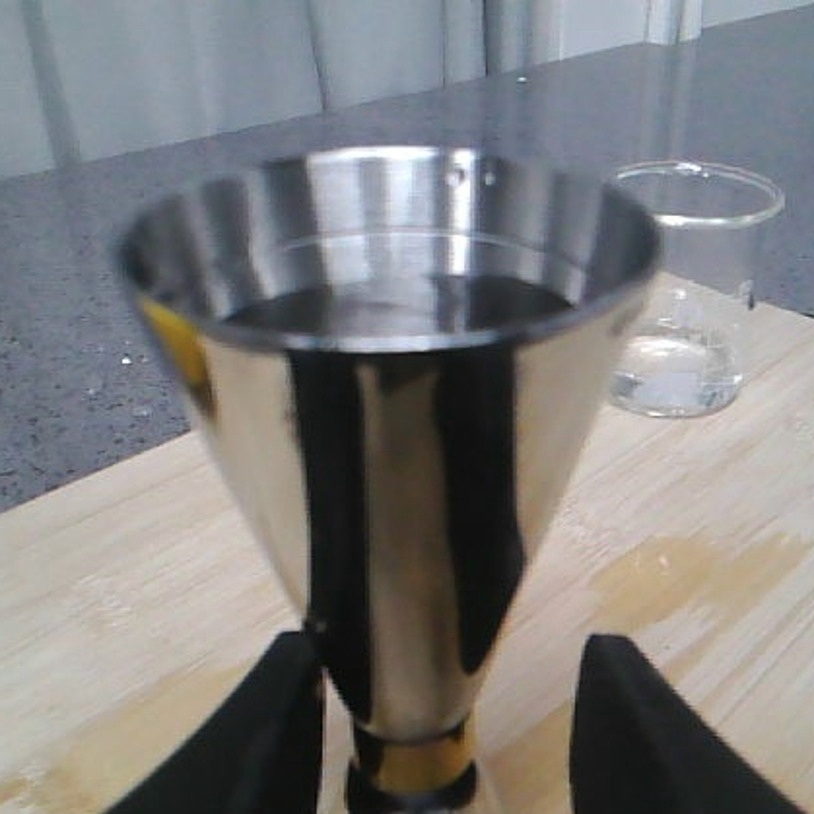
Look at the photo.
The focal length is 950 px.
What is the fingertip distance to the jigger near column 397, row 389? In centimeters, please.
Estimated at 6.3 centimeters.
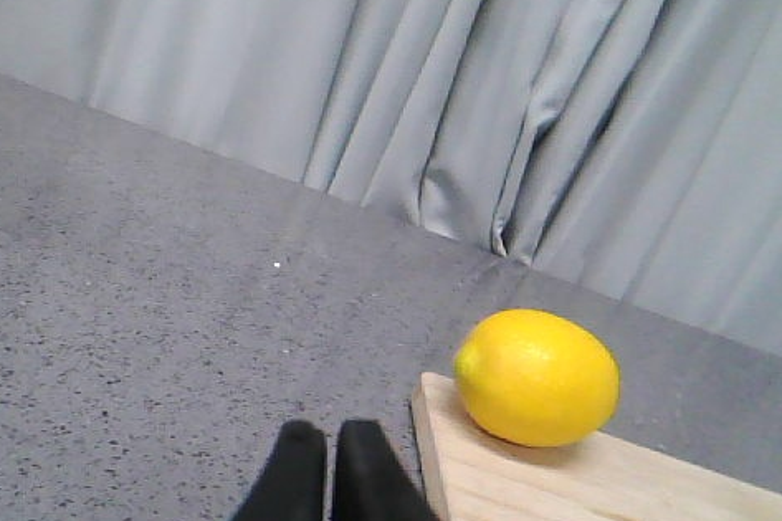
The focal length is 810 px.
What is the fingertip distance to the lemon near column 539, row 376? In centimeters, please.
Estimated at 25.9 centimeters.
